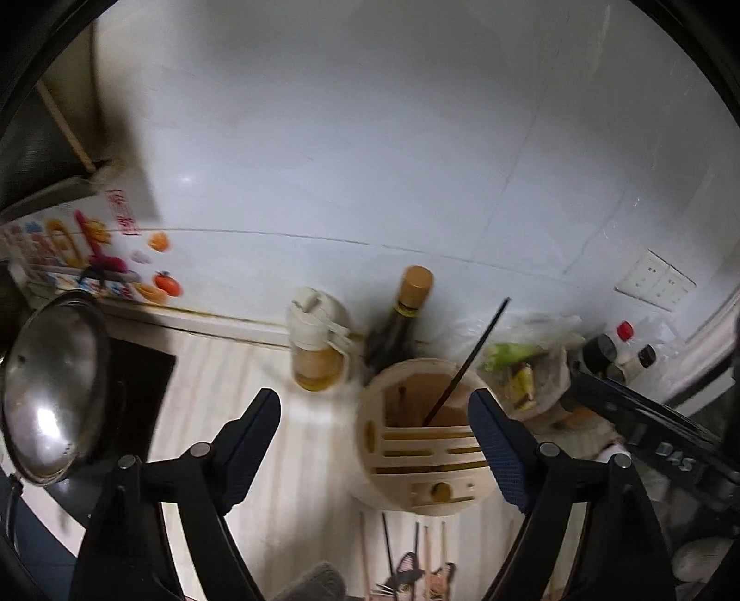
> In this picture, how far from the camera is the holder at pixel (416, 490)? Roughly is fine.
0.20 m
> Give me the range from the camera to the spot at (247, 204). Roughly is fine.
0.27 m
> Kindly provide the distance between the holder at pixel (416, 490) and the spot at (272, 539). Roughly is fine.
0.26 m
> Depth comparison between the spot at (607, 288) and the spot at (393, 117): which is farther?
the spot at (607, 288)
